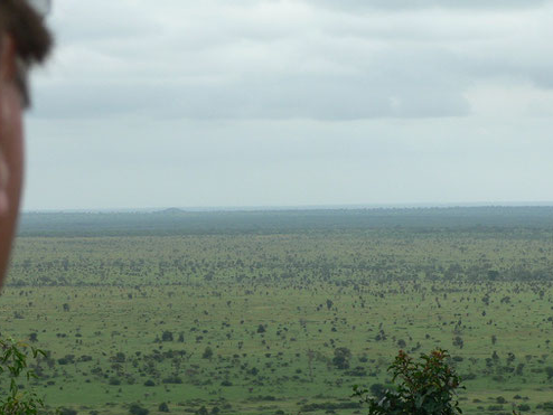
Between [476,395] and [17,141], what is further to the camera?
[476,395]

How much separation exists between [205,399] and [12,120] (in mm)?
46738

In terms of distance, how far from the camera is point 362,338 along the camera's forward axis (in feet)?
206

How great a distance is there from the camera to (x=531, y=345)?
200ft

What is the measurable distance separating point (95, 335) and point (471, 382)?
85.3ft

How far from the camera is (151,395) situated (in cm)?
4835

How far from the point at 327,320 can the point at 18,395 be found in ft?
193

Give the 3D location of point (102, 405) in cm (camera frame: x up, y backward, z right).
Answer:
(-923, -4559, -811)

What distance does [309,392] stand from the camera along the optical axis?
48.0 metres

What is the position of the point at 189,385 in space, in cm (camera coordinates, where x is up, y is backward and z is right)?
(-912, -5023, -445)

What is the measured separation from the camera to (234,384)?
1970 inches

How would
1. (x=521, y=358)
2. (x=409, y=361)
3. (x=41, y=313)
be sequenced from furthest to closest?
(x=41, y=313) > (x=521, y=358) > (x=409, y=361)

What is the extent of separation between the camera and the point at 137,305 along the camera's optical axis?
7745 centimetres

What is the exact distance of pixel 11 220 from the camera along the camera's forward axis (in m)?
1.13

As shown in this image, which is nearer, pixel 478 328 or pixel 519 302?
pixel 478 328

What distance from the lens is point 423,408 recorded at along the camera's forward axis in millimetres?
11571

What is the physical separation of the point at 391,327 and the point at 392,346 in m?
7.16

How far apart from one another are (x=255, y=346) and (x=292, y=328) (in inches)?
247

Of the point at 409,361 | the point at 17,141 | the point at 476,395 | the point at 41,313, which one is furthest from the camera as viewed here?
the point at 41,313

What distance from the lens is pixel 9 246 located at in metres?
1.16

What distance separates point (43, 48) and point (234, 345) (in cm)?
6041

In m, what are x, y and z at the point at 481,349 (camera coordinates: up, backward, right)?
(-8.45, -58.68, 12.21)

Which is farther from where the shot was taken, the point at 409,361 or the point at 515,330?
the point at 515,330
